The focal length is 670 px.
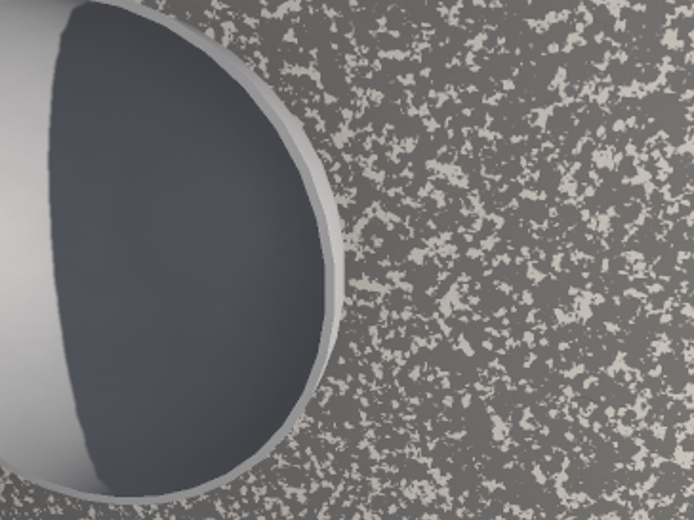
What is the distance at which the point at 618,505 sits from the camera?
26.9cm

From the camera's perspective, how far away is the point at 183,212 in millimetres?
288

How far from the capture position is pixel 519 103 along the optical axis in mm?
243

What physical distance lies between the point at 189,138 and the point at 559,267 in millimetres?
155

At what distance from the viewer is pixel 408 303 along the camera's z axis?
0.899ft

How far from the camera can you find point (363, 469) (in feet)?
0.980

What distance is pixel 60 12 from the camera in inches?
8.86

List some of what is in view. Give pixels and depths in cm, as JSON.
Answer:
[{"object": "bowl", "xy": [96, 242], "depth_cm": 30.1}]

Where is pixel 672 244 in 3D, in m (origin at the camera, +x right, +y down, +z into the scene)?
(0.121, -0.006, 0.239)

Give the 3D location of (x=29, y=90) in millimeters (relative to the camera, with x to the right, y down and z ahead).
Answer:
(-114, -62, 263)

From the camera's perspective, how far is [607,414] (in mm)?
261

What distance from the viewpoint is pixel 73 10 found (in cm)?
22.3

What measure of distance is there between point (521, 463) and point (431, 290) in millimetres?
83
